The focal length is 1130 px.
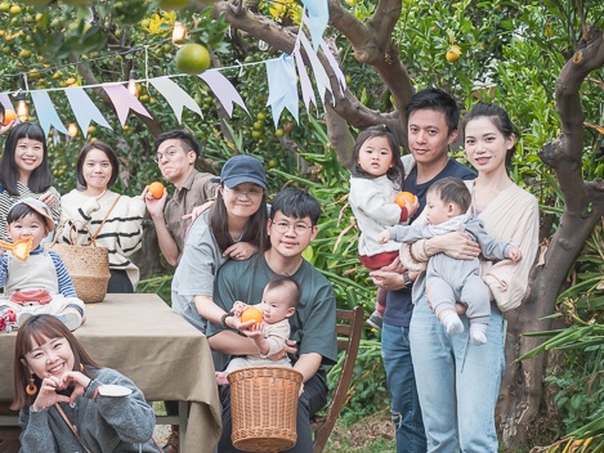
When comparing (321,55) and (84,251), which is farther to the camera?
(321,55)

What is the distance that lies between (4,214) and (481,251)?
218 centimetres

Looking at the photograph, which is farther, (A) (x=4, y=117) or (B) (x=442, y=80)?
(B) (x=442, y=80)

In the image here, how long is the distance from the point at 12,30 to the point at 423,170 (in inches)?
164

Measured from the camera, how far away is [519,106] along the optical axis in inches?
232

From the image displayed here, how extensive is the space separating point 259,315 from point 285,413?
0.44m

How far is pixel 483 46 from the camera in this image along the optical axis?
7.08 metres

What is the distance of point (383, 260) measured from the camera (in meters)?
4.76

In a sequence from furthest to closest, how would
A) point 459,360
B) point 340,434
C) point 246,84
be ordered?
point 246,84
point 340,434
point 459,360

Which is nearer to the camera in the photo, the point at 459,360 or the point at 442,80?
the point at 459,360

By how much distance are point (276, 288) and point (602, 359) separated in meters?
1.56

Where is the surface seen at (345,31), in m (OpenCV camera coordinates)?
(0.19, -0.85, 4.94)

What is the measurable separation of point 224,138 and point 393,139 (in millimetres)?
3519

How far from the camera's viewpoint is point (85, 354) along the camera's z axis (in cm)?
398

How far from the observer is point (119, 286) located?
5.71m

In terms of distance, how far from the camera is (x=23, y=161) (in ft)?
17.2

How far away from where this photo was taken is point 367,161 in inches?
192

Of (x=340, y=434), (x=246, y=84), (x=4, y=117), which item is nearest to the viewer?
(x=4, y=117)

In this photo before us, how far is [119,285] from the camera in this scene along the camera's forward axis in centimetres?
571

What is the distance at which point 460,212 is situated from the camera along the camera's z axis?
435 centimetres

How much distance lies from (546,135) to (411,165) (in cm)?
100

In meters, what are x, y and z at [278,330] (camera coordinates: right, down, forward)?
(-0.10, 0.42, 4.60)

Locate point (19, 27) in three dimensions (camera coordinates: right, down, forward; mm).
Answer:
(-1991, -1410, 7814)
